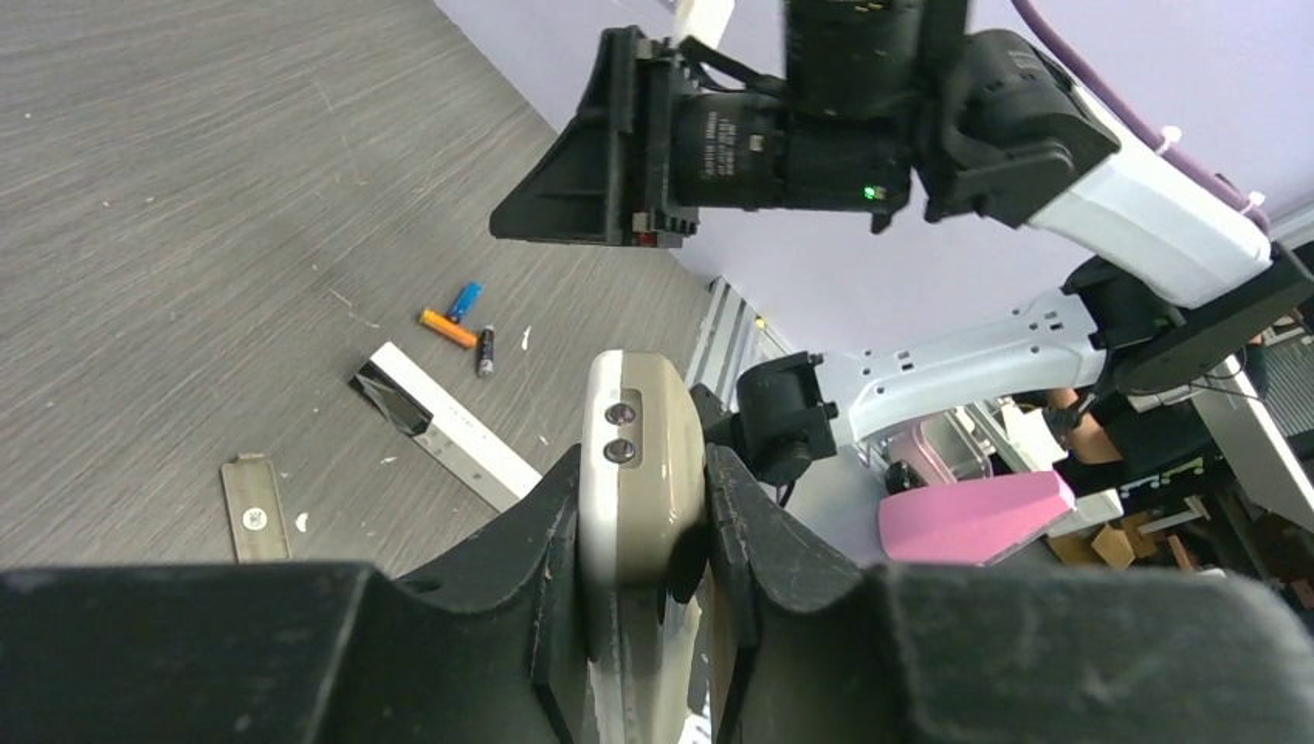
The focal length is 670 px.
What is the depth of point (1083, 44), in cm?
61.1
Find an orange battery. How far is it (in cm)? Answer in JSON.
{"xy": [431, 318], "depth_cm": 47.1}
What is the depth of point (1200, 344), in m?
0.423
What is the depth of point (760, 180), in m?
0.323
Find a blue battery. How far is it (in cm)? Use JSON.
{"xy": [467, 295], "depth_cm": 50.8}
